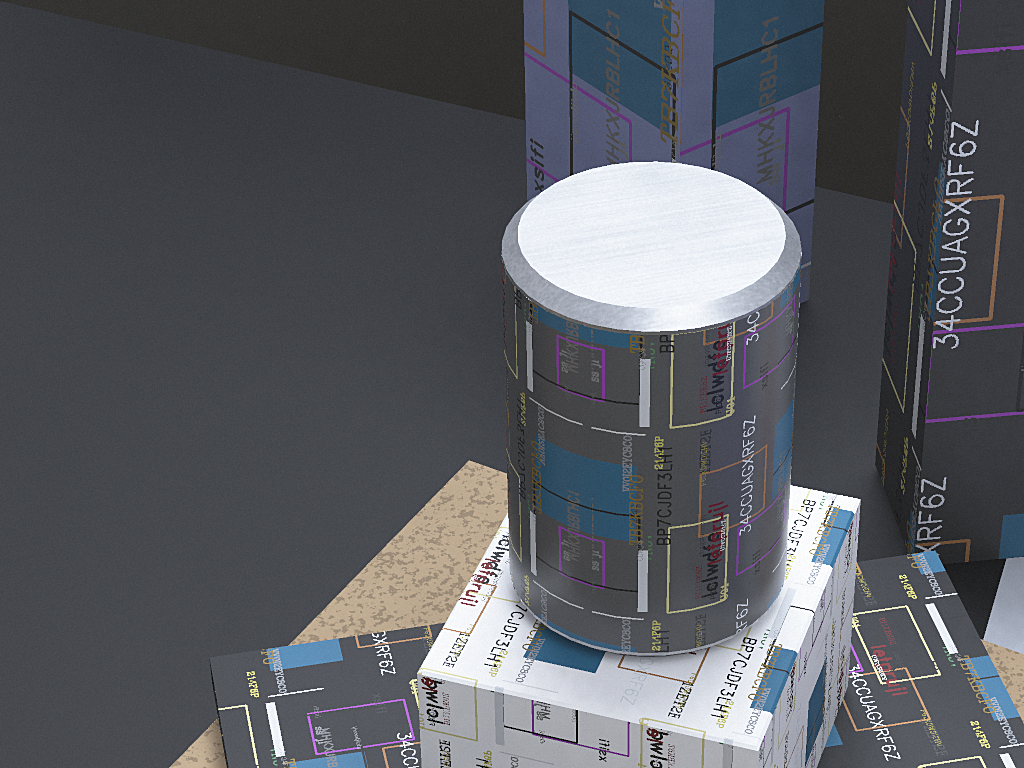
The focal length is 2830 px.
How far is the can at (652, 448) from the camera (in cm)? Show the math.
Physical size: about 12.7 cm
Edges: (652, 162), (652, 656)
Size in pixels = 656 - 162 = 494 px
Distance = focal length * physical size / size in pixels = 2830 * 12.7 / 494 = 72.8 cm
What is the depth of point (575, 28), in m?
1.061
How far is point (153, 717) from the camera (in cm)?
93.4
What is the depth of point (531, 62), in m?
1.095
